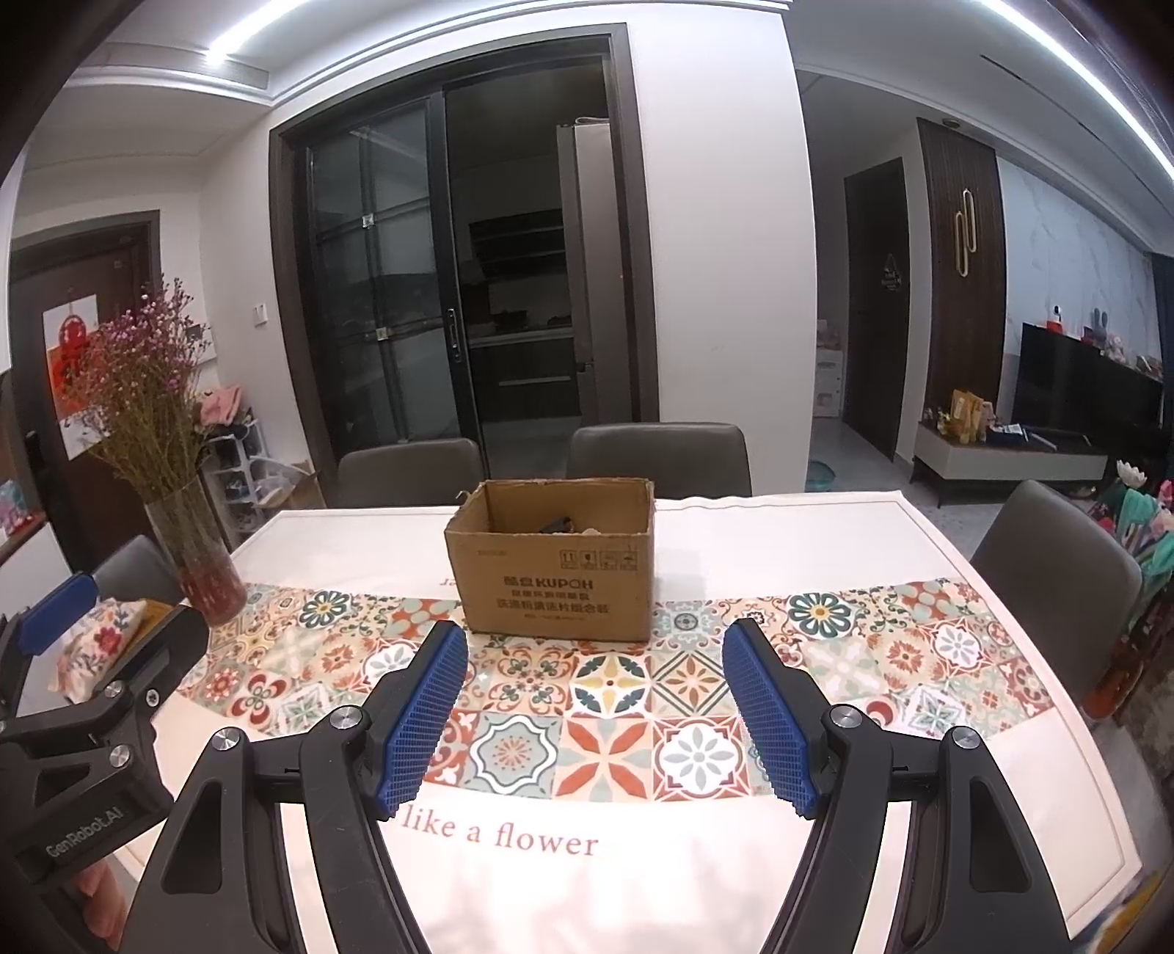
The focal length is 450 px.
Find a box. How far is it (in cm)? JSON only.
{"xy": [523, 581], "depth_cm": 50.2}
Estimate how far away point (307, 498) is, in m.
1.78
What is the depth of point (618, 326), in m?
1.66
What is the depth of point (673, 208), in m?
1.26
